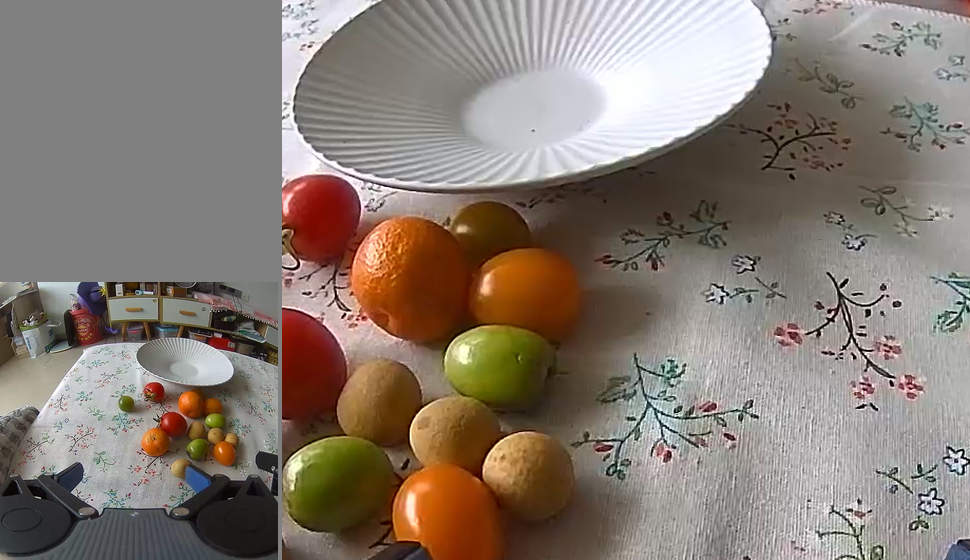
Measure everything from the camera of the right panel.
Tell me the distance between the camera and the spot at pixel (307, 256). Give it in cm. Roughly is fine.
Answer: Roughly 28 centimeters from the viewpoint.
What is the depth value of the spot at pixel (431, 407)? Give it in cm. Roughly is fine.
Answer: Its depth is about 21 centimeters.
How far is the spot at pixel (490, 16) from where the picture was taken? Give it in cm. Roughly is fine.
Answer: I'd say 37 centimeters.
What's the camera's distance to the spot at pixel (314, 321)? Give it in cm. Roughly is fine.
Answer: It's roughly 23 centimeters from the lens.
